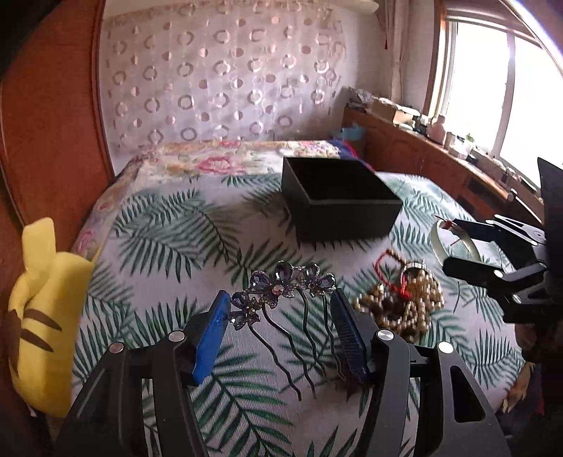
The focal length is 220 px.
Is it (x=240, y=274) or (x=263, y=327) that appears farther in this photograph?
(x=240, y=274)

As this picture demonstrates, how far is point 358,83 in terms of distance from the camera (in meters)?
1.759

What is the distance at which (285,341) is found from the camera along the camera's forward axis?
0.535ft

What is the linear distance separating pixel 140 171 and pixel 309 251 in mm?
1032

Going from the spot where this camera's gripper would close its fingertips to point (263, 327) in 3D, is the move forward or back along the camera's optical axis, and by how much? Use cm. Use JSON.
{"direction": "forward", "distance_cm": 4.1}

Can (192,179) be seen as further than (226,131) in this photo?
No

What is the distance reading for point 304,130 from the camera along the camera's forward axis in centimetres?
200.4

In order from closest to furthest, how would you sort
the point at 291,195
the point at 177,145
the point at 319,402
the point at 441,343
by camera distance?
the point at 441,343
the point at 319,402
the point at 291,195
the point at 177,145

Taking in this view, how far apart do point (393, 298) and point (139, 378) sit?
203 mm

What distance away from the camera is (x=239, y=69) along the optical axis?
145.5cm

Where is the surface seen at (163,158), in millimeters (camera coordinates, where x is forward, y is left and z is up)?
(1039, 669, 459)

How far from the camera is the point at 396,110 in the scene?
1.351m

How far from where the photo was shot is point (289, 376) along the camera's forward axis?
0.141 metres

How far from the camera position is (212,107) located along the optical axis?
5.358ft

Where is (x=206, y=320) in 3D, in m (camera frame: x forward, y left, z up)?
(0.087, 0.033, -0.036)

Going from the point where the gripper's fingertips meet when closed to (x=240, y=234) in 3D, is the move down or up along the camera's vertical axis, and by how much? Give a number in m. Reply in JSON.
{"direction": "up", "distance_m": 0.041}

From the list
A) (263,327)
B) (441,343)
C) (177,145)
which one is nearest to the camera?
(441,343)

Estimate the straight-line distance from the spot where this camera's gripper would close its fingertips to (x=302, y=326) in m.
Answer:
0.062

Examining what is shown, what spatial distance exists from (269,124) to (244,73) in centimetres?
58.9

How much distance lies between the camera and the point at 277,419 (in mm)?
114

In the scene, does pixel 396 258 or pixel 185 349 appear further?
pixel 396 258

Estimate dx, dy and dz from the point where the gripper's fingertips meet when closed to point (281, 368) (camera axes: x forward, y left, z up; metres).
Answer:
(0.015, -0.001, -0.064)

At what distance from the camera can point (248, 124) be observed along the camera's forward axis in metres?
1.849

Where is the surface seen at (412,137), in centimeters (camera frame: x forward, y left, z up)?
(127.2, -98.3, 76.3)

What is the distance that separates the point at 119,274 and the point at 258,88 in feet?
6.651

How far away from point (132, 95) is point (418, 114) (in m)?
2.554

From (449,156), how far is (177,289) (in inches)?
61.53
